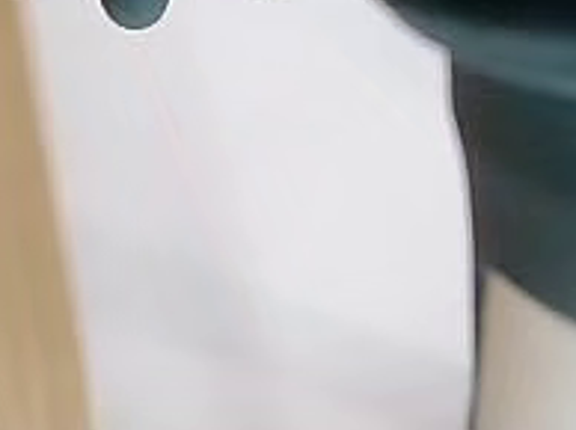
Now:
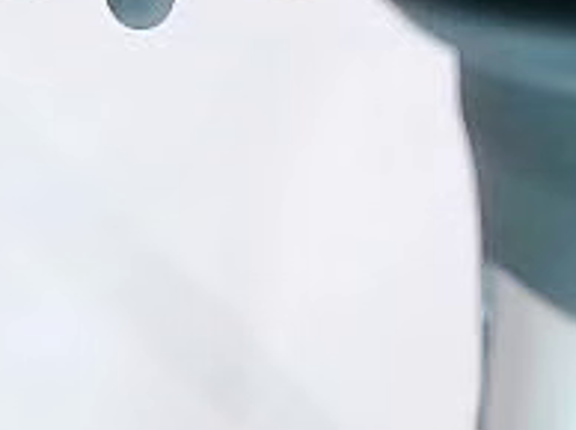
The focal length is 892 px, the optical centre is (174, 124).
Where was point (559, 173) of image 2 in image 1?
on the gripper
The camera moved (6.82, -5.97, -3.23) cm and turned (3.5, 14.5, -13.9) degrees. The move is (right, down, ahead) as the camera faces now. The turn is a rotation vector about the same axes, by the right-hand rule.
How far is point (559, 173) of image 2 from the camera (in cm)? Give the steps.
Same point in image 1: it moves with the camera, so can't triangulate
Depth: about 6.4 cm
